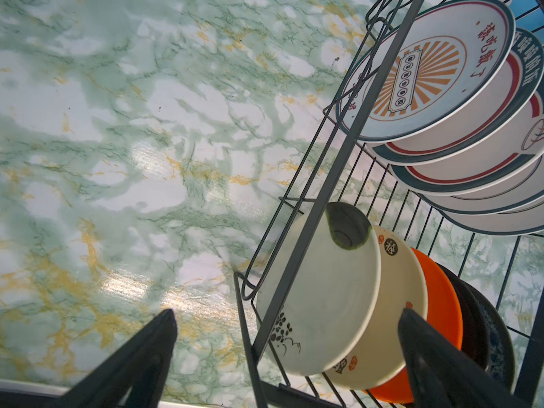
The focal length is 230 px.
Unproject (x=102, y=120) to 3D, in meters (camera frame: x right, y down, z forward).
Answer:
(-0.173, -0.081, 0.239)

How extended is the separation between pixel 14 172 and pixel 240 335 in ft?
0.912

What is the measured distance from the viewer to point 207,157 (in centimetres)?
27.2

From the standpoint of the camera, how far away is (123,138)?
24.5cm

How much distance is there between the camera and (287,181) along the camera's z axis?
304 mm

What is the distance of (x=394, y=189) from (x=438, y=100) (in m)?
0.173

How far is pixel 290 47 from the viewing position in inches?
11.67

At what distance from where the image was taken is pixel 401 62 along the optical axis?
26.1 centimetres

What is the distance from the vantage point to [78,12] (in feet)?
0.744

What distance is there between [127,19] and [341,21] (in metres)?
0.276

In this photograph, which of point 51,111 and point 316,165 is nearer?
point 51,111

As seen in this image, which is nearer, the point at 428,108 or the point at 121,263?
the point at 428,108

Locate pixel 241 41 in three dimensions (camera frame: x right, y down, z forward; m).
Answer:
(-0.037, -0.190, 0.277)

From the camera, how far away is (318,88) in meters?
0.311

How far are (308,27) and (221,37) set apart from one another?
0.123 metres

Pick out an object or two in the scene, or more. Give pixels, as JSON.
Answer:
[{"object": "cream plate", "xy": [327, 289]}]

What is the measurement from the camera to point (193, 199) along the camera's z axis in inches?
10.62
